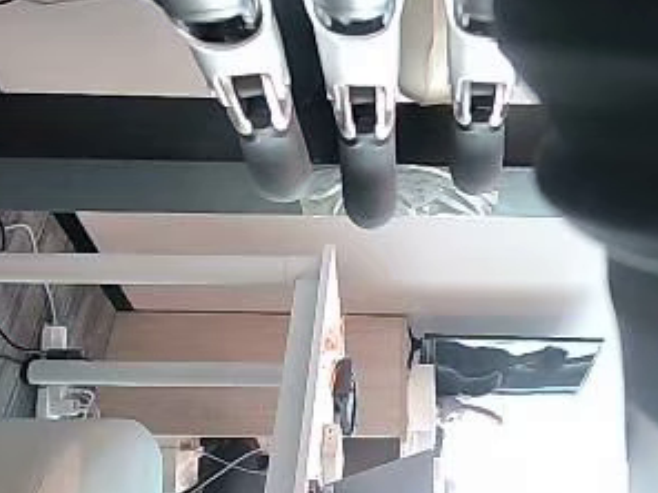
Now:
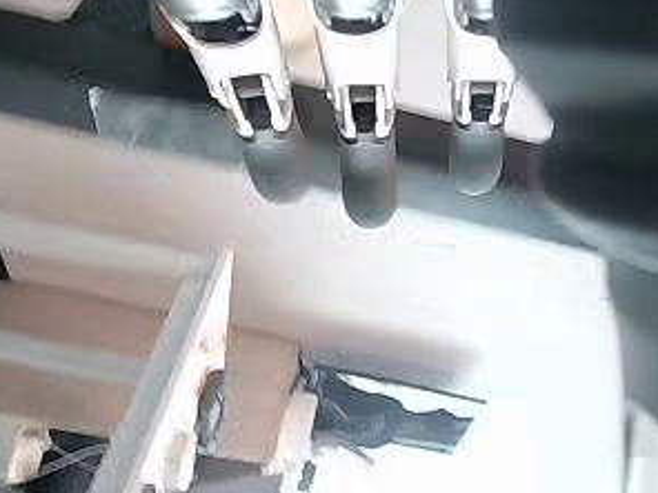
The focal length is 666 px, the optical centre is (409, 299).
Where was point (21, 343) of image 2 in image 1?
[159, 367]
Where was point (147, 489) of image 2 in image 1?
[312, 486]
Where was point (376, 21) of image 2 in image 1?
on the gripper
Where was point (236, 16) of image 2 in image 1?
on the gripper
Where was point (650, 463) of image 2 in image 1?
on the gripper
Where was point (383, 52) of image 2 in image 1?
on the gripper
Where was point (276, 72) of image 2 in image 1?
on the gripper
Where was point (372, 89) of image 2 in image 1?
on the gripper
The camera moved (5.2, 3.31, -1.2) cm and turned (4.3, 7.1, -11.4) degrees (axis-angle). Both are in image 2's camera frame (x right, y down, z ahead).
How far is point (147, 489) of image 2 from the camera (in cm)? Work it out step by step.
Same point in image 1: (312, 486)
Lens distortion: small
Corrected for the turn = (312, 486) rotated by (-4.3, -7.1, 11.4) degrees = (180, 515)
Disparity in x = 180 - 147 = 33 px
Pixels from centre = 180 - 409 = -229 px
Depth = (focal length · move right - pixels from centre · move ahead) / disparity = (666 · 5.2 - (-229) · (-1.2)) / 33 = (3463.2 - 274.8) / 33 = 3188.4 / 33 = 96.6 cm
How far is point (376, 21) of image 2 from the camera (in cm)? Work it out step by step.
Same point in image 1: it moves with the camera, so can't triangulate
Depth ≈ 10.1 cm
